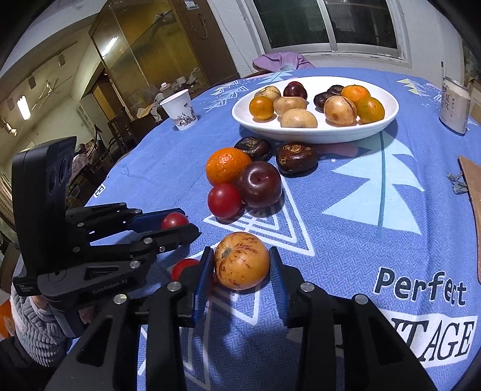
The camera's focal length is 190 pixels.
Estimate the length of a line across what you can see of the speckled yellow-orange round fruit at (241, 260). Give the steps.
Physical span ≈ 3.7 cm
Edges: (239, 232), (244, 290)
Span in the image = √((244 - 239)² + (290 - 232)²) = 58 px
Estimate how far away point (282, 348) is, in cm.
8.3
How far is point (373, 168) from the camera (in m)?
0.149
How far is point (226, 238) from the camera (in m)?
0.120
